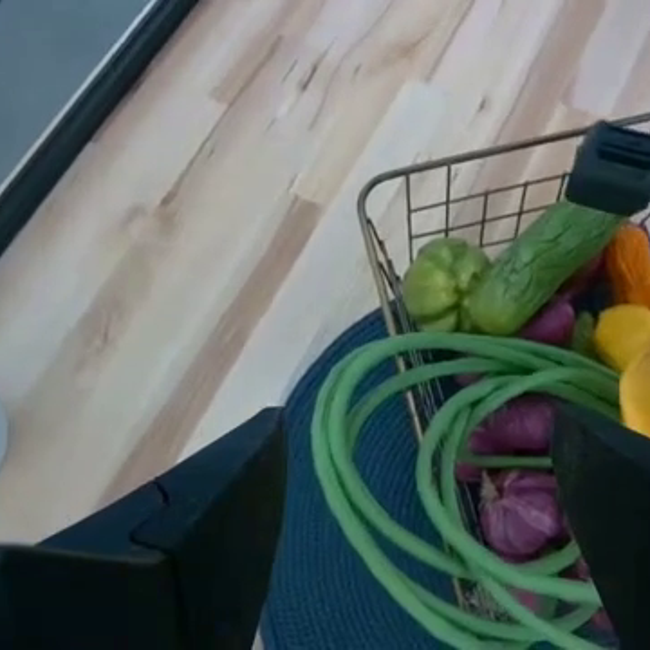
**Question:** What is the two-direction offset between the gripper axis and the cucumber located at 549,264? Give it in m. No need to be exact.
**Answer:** Right: 0.09 meters, then down: 0.02 meters.

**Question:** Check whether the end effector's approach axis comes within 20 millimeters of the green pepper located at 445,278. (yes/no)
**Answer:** No.

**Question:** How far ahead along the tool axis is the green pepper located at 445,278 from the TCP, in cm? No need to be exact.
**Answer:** 23 centimeters.

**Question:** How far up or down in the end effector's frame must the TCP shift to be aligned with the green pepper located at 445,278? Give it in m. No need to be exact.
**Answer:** Down: 0.03 meters.

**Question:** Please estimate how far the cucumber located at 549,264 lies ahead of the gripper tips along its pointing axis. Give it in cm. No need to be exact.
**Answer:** 22 centimeters.

